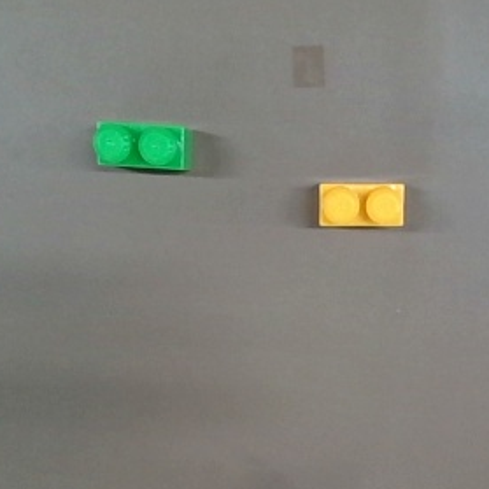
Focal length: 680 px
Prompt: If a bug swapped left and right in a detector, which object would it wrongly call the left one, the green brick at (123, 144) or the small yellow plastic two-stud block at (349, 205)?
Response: The small yellow plastic two-stud block.

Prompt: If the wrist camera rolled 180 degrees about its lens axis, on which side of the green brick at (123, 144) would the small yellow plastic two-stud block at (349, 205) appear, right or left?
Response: Left.

